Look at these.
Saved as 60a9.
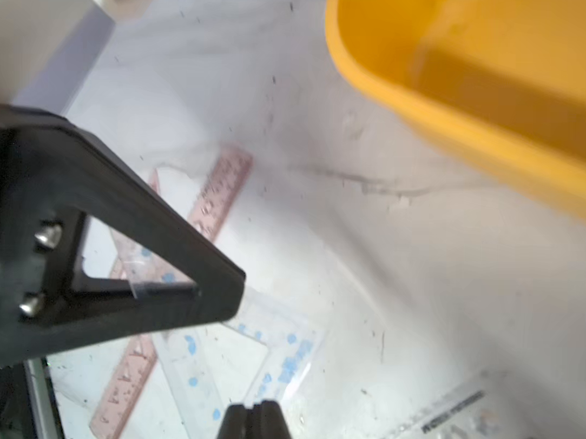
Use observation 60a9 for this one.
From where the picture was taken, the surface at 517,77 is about 16.9 centimetres away.
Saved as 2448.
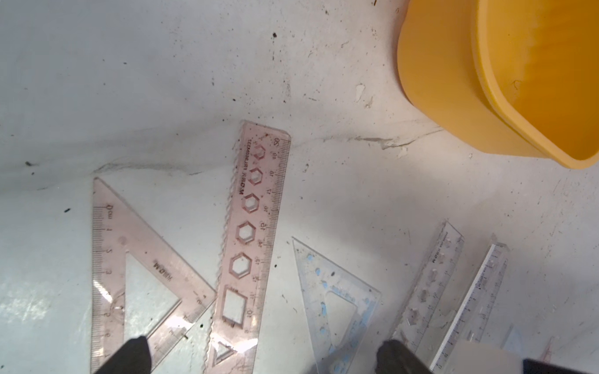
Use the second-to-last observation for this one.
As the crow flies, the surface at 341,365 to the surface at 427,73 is 13.9 centimetres.
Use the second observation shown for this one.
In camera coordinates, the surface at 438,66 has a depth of 18.0 centimetres.
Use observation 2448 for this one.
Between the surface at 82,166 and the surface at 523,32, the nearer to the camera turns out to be the surface at 82,166.
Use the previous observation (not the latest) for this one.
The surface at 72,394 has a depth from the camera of 26.6 centimetres.
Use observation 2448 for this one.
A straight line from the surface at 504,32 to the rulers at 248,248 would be 27.2 centimetres long.
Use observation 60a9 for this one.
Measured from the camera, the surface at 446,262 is 16.3 centimetres away.
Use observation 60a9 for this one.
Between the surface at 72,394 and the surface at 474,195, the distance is 30.1 centimetres.
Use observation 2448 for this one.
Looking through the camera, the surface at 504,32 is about 26.9 centimetres away.
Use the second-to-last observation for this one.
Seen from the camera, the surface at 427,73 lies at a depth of 18.9 centimetres.
